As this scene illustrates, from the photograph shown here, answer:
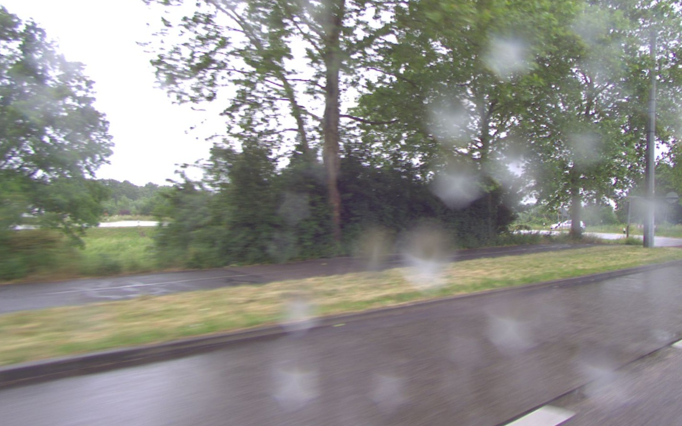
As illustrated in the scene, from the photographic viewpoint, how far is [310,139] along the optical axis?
22.1 metres

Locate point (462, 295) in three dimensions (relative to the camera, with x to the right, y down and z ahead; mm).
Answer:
(2230, 1450, 8636)

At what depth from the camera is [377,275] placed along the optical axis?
1134cm

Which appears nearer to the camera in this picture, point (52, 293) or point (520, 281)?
point (52, 293)

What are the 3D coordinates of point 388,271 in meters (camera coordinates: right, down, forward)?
(1.23, 1.45, 12.30)

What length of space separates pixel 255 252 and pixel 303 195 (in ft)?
9.85

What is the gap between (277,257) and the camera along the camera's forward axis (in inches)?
574

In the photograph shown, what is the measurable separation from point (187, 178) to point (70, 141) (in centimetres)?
3013

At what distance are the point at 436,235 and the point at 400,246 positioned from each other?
2.29 meters

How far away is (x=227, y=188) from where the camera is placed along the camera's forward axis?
579 inches

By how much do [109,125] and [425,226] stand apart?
34.6 meters

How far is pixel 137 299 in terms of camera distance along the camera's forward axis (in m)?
8.29

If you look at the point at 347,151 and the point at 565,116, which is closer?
the point at 347,151

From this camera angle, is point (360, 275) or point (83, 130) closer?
point (360, 275)

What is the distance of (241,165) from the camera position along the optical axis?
13881mm

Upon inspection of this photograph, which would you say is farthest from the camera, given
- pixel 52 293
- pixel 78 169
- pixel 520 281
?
pixel 78 169

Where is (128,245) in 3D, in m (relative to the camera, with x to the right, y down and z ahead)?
(-5.15, 0.76, 11.85)

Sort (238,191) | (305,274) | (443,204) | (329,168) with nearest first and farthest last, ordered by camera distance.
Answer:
(305,274) < (238,191) < (329,168) < (443,204)

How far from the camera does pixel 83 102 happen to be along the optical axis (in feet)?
140

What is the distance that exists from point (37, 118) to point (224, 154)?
34.6 meters

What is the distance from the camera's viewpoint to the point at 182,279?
1084 centimetres

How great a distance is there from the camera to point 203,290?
917 cm

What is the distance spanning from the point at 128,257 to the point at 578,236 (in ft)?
96.0
